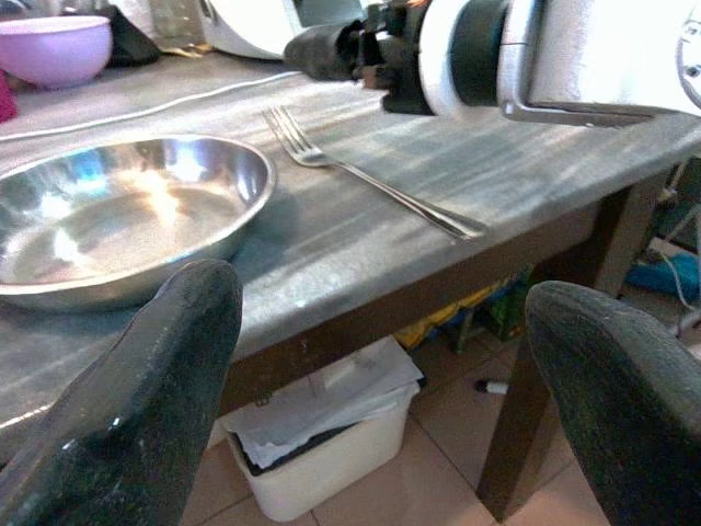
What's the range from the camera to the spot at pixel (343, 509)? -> 82.8 centimetres
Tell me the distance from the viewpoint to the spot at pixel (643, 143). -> 33.5 centimetres
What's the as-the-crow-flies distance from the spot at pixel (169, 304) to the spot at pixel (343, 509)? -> 88.1 centimetres
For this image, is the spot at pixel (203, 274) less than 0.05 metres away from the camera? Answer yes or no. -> no
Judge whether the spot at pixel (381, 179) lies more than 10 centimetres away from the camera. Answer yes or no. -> yes
